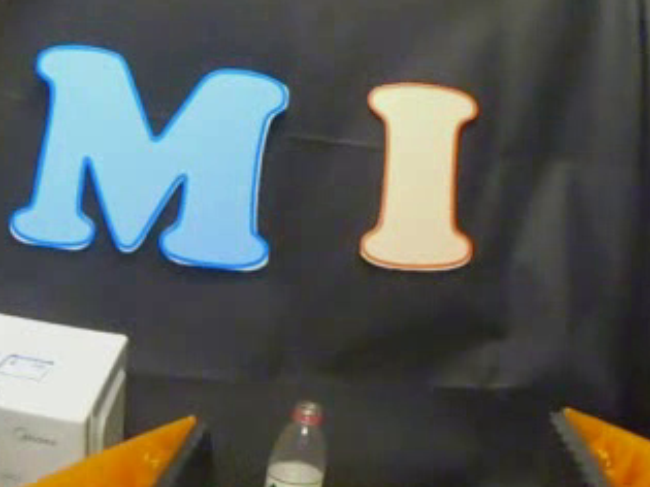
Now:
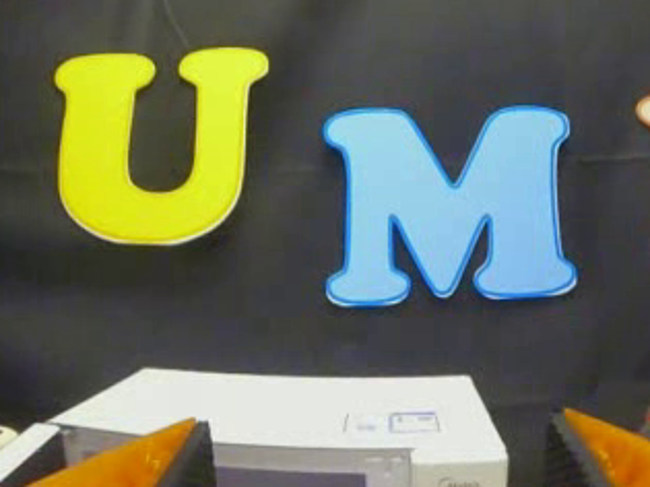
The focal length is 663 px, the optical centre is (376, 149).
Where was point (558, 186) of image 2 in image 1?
[264, 159]
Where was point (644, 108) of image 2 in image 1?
[377, 96]
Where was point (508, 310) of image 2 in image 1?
[191, 277]
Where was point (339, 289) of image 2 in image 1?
[23, 225]
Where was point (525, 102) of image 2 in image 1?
[248, 67]
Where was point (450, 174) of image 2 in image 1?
[154, 126]
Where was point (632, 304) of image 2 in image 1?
[325, 295]
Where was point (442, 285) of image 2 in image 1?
[126, 239]
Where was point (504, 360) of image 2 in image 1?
[177, 328]
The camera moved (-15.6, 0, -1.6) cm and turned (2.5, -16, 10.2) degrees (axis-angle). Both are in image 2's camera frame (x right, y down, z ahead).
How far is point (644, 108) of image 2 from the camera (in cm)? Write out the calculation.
Match in image 1: (377, 96)
Lens distortion: too large to triangulate
Depth ≈ 92.2 cm
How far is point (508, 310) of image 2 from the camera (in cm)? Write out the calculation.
Match in image 1: (191, 277)
Lens distortion: too large to triangulate
Depth ≈ 85.6 cm
